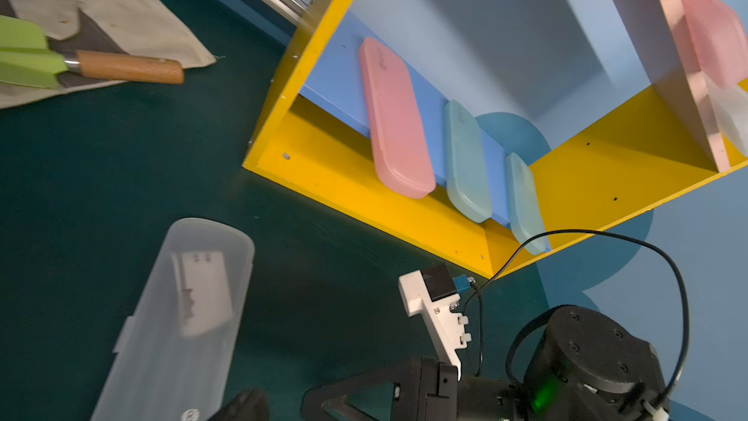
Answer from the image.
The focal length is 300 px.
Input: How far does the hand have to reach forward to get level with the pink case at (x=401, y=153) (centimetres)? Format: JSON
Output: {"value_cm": 25.2}
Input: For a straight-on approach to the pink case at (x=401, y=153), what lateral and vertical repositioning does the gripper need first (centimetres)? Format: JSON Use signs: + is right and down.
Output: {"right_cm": -1.8, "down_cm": -0.2}
